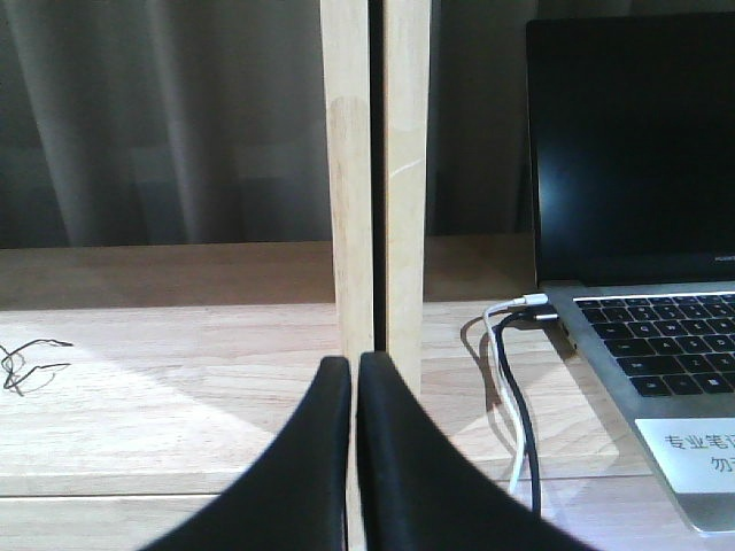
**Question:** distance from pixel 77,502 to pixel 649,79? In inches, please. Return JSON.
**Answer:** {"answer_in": 19.9}

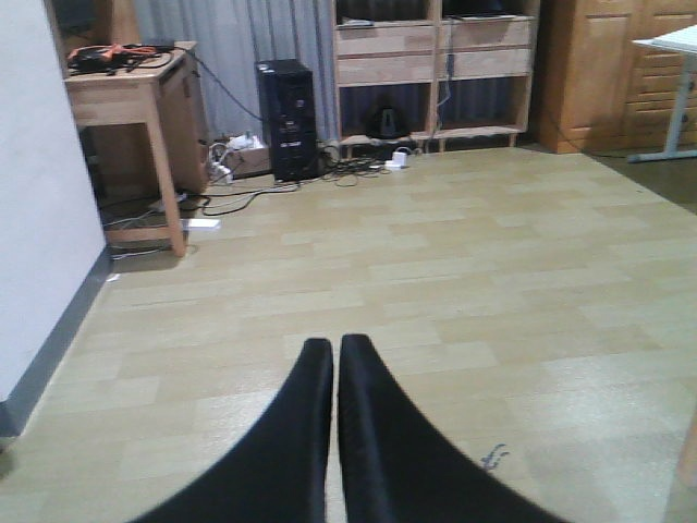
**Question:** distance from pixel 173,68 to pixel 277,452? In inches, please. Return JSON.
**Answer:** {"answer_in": 99.6}

